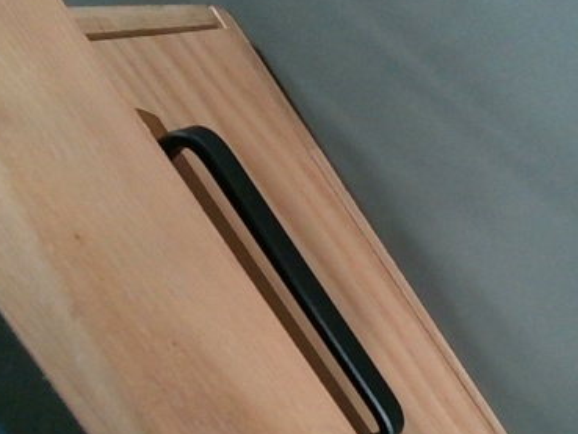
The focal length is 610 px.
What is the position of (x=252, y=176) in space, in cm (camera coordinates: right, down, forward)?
(-1.8, -2.1, 32.1)

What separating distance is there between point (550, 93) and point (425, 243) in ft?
0.38

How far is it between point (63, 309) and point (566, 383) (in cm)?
29.9

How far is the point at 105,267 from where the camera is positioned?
179 millimetres

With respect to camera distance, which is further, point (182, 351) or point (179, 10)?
point (179, 10)

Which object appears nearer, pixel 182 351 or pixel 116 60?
pixel 182 351

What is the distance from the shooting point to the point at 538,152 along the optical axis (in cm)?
31.4

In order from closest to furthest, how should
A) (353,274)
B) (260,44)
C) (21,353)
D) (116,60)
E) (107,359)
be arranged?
(21,353) < (107,359) < (116,60) < (353,274) < (260,44)

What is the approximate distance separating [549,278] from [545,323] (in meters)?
0.03

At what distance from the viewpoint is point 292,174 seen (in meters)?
0.35

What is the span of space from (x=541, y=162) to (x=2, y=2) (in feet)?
0.83

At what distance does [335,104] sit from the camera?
36.9 cm

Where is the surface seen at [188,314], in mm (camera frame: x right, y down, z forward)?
(-31, 31, 192)

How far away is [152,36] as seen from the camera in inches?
12.59

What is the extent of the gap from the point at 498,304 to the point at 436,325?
0.05 meters

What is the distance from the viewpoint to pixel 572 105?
0.30 m

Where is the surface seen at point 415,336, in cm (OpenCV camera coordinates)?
(7.6, 7.2, 35.4)

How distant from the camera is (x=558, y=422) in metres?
0.35

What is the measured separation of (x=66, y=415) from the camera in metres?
0.10

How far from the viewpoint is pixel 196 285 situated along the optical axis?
0.20 metres

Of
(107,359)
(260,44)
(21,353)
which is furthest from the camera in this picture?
(260,44)

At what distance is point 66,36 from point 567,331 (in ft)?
0.96

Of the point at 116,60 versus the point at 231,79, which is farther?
the point at 231,79
